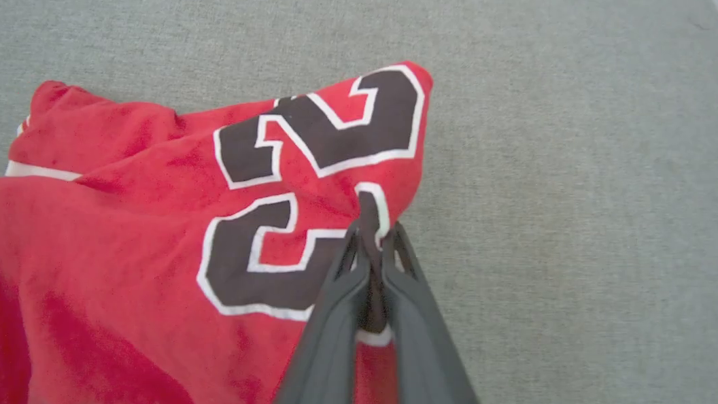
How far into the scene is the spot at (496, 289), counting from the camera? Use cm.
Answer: 18.1 centimetres
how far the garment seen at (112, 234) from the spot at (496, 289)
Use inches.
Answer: 7.1 inches
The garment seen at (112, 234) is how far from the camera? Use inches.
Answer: 5.3 inches
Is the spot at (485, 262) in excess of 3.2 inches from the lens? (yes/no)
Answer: yes
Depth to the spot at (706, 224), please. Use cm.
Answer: 20.1 centimetres
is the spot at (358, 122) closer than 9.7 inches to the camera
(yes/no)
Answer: yes
